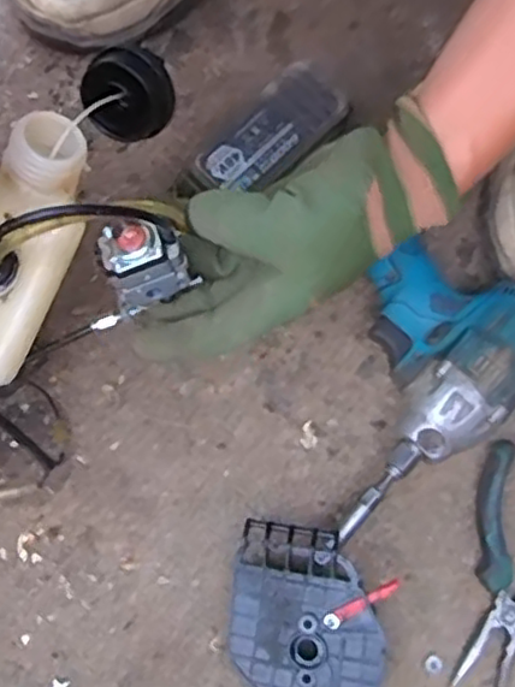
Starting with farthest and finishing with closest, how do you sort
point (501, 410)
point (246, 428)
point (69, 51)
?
point (69, 51), point (246, 428), point (501, 410)

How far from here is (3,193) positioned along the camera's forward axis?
357mm

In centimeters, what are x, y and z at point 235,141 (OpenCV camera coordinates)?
(-1.4, -12.2, 46.4)

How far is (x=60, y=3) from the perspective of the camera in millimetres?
517

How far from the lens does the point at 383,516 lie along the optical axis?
483 mm

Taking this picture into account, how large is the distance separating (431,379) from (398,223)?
13.2 cm

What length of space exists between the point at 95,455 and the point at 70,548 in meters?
0.061

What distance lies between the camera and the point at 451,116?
348 mm

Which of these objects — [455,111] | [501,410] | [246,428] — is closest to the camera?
[455,111]

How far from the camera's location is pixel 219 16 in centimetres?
56.4

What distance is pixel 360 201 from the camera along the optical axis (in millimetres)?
347

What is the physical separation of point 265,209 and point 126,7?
0.263 meters

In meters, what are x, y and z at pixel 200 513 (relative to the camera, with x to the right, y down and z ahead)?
(-0.037, 0.109, 0.480)

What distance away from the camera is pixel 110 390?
496mm

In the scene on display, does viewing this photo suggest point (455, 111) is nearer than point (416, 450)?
Yes

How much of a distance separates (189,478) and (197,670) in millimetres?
117

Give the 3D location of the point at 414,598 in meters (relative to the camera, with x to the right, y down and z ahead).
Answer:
(0.098, 0.159, 0.473)

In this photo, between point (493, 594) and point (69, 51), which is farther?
point (69, 51)

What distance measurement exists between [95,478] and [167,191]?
204 mm

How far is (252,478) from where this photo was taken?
0.486 m

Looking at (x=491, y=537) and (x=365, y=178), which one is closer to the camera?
(x=365, y=178)

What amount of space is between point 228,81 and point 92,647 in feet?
1.303

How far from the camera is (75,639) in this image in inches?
18.05
